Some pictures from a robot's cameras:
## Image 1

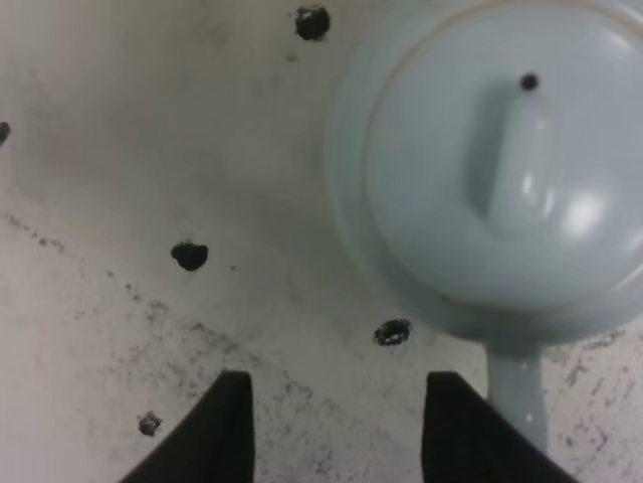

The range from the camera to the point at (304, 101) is 17 centimetres.
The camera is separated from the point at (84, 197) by 20 centimetres.
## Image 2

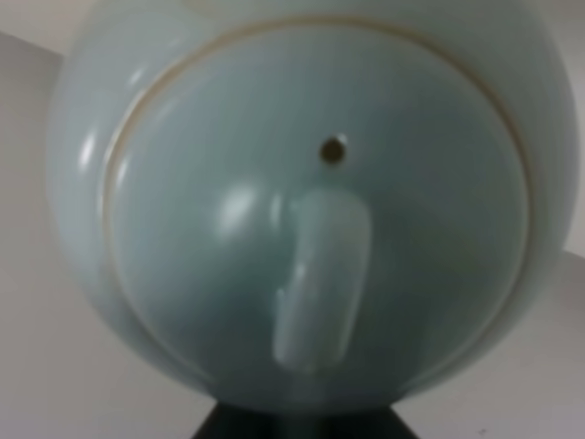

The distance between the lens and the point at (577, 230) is 35 centimetres.
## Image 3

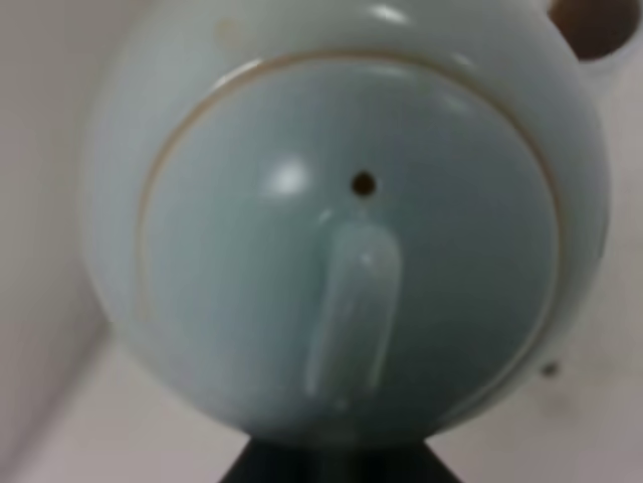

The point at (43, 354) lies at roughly 48 centimetres from the camera.
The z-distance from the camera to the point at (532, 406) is 30 centimetres.
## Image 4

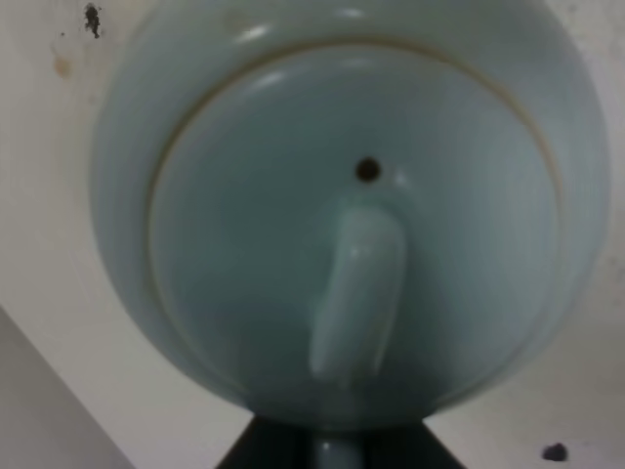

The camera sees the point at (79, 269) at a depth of 32 centimetres.
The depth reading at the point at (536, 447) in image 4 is 26 centimetres.
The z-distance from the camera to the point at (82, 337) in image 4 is 36 centimetres.
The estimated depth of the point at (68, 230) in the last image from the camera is 31 centimetres.
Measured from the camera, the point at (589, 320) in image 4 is 22 centimetres away.
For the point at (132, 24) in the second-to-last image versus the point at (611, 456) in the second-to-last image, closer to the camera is the point at (611, 456) in the second-to-last image.
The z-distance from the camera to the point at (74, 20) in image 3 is 37 centimetres.
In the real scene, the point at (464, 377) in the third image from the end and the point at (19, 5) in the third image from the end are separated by 38 centimetres, point to point.
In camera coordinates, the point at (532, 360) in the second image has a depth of 39 centimetres.
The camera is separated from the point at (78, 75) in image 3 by 38 centimetres.
